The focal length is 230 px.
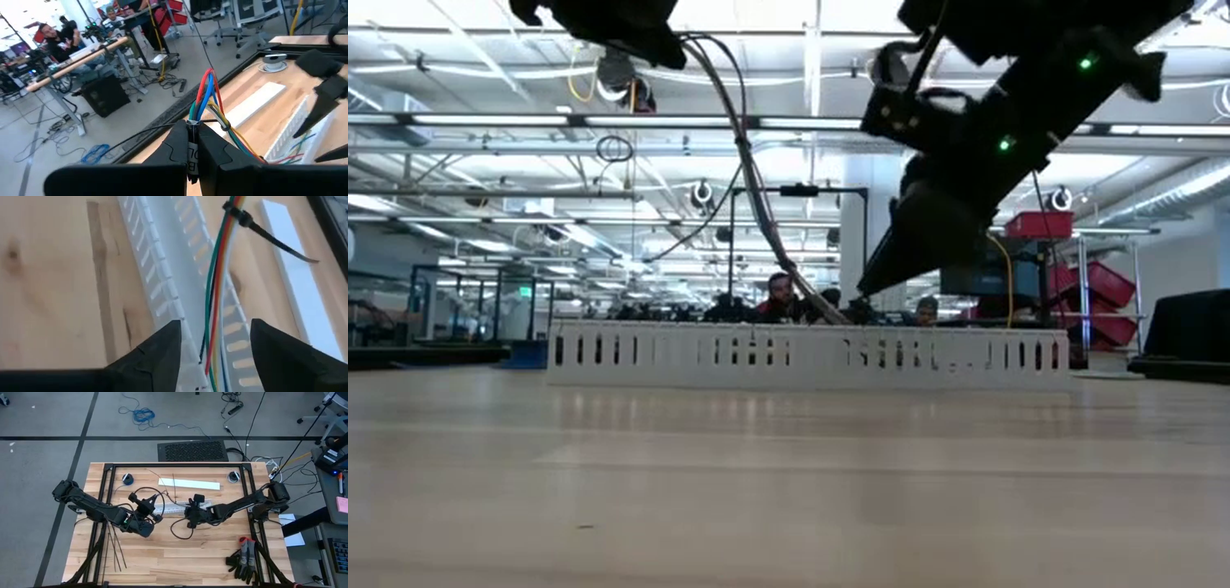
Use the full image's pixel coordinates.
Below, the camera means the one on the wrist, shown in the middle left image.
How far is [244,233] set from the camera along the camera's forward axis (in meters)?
0.27

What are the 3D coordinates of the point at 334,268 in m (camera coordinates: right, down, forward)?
(0.251, -0.039, 0.328)

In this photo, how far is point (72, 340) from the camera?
158mm

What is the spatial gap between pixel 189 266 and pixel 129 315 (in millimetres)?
75

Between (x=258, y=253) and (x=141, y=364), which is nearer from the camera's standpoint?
(x=141, y=364)

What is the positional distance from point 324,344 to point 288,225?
0.541ft

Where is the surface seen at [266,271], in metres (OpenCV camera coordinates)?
(0.110, -0.027, 0.260)

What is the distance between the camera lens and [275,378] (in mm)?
77

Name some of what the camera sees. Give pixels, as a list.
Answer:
- duct [152,238]

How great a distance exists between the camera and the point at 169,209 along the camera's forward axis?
233 millimetres

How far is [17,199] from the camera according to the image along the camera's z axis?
0.18 metres

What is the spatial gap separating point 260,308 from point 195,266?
85 millimetres

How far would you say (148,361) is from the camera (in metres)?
0.07

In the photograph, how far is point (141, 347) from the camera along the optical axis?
0.243 ft

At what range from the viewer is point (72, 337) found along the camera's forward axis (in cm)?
15.8

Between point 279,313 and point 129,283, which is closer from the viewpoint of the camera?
point 129,283

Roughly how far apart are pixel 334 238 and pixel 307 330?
199mm

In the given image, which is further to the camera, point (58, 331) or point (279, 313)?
point (279, 313)
